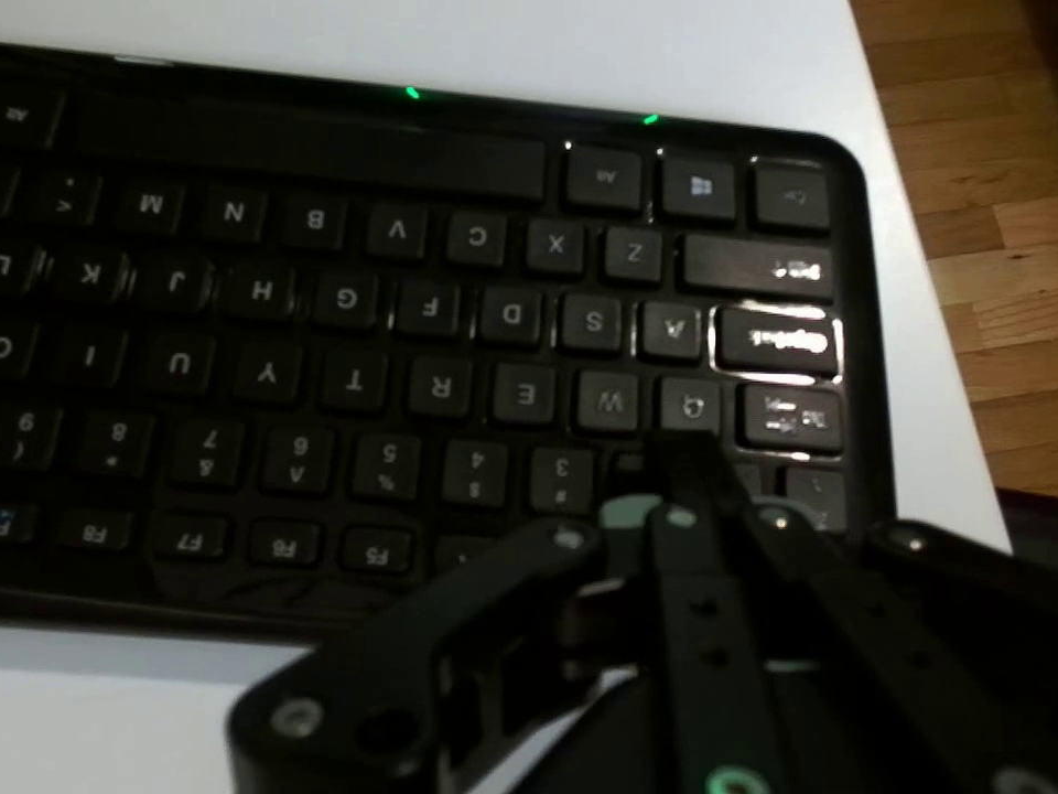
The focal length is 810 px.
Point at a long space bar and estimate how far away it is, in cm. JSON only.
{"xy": [240, 139], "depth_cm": 19.7}
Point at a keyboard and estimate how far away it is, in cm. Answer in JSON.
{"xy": [265, 326], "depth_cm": 18.4}
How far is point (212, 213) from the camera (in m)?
0.189
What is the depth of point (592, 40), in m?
0.228
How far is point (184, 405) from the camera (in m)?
0.178
